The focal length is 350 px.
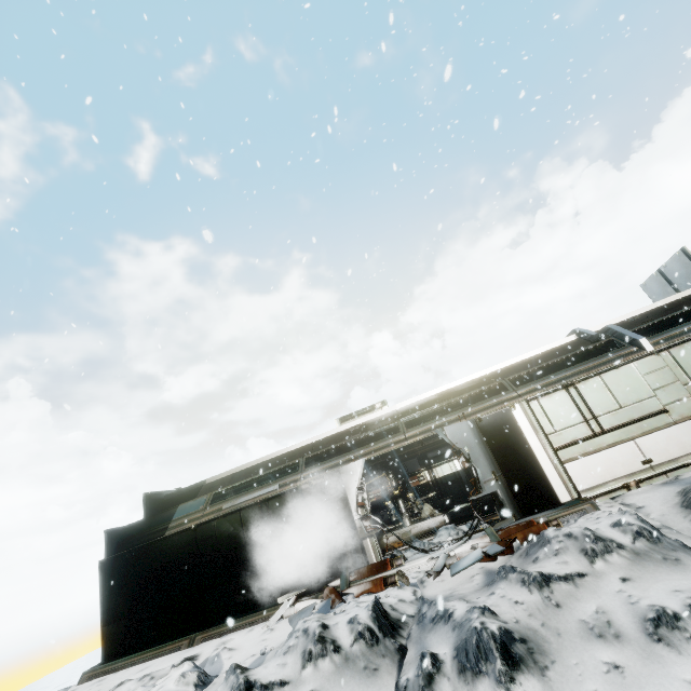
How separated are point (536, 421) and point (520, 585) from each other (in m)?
5.20

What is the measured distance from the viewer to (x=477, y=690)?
171 inches

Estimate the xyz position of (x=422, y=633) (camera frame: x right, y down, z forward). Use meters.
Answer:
(1.26, 4.70, 5.64)

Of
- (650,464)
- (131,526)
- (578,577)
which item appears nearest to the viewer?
(578,577)

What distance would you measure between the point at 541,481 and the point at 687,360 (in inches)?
197

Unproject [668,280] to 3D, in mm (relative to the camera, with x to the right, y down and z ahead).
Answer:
(15765, -3185, 16844)

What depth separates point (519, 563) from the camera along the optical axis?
21.6ft

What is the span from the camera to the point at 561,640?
4.57 metres

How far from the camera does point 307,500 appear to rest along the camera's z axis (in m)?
10.6

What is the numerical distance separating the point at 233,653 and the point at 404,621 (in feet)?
13.5

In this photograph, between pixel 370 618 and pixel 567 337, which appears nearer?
pixel 370 618

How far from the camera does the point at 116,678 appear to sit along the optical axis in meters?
8.80

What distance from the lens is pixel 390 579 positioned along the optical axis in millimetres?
7738

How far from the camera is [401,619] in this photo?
20.9 ft

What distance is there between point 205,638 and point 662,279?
23.8 meters

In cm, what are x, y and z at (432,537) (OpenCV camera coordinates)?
(333, 735, 1324)

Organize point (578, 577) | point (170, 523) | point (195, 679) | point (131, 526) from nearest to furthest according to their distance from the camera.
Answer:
point (578, 577), point (195, 679), point (170, 523), point (131, 526)

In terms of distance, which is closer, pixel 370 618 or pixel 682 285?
pixel 370 618

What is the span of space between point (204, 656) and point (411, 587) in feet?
16.8

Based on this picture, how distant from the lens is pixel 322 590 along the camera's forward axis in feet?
29.4

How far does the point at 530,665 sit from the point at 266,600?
303 inches

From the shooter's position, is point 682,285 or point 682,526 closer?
point 682,526

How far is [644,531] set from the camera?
5723mm
